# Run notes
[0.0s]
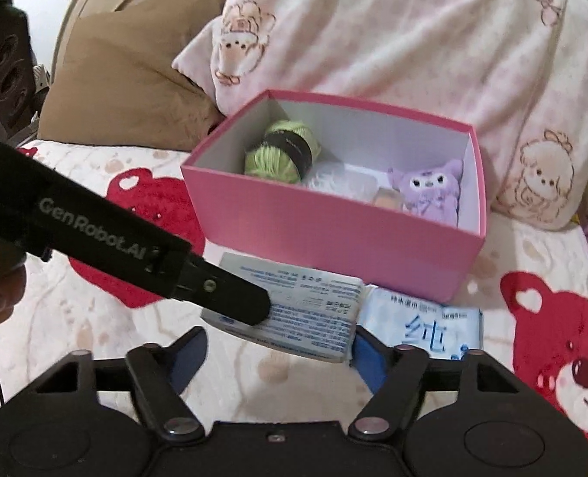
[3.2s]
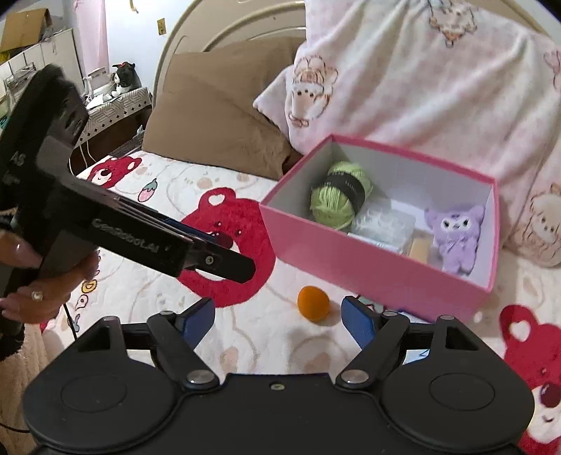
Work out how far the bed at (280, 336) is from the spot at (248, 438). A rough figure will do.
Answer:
approx. 29 centimetres
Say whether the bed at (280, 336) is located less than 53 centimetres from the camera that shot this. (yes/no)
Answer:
yes
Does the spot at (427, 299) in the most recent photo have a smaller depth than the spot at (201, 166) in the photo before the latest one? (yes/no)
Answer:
yes
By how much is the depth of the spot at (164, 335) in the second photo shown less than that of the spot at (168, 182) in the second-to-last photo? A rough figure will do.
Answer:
38 centimetres
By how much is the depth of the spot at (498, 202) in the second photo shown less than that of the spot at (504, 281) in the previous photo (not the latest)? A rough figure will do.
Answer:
7 centimetres
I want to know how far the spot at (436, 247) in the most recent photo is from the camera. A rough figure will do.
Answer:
approx. 33 centimetres
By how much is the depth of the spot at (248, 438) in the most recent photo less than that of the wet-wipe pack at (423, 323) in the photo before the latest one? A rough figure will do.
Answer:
24 centimetres
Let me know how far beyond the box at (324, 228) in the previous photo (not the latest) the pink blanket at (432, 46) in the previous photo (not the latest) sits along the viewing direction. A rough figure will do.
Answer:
approx. 6 centimetres
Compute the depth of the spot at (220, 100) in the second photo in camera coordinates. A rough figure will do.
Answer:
approx. 55 centimetres
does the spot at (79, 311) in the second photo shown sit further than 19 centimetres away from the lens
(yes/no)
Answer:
yes
